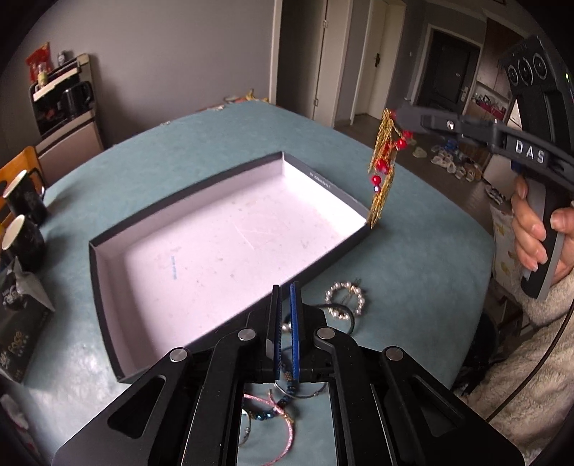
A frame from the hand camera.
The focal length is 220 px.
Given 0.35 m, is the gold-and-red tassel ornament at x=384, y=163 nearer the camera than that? Yes
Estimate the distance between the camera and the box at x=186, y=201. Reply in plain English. Looks like 0.253 m.
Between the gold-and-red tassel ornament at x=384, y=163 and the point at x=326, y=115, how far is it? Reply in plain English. Close to 2.499 m.
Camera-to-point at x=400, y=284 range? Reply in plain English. 0.222 m from the camera.
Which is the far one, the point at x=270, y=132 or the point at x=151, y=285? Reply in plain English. The point at x=270, y=132 is deeper.
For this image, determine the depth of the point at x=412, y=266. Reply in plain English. Its depth is about 0.239 m.
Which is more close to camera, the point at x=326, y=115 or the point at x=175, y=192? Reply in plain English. The nearer one is the point at x=175, y=192.
